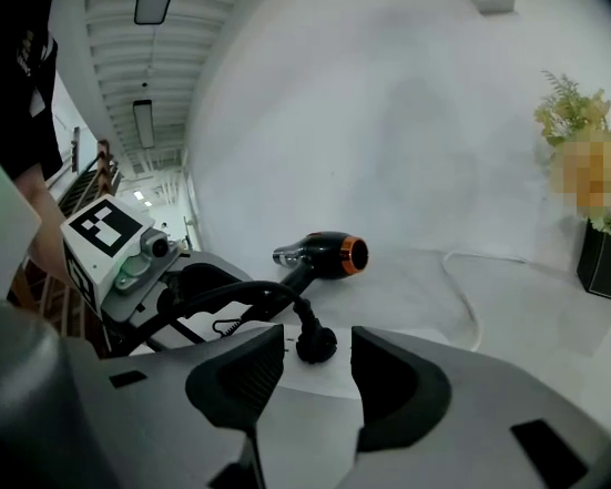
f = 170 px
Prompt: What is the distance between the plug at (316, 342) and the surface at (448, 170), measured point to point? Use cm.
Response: It comes to 39.9 cm.

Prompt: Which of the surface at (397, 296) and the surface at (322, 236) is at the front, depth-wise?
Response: Closer: the surface at (397, 296)

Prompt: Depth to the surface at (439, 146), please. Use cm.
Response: It's roughly 26.1 cm from the lens.

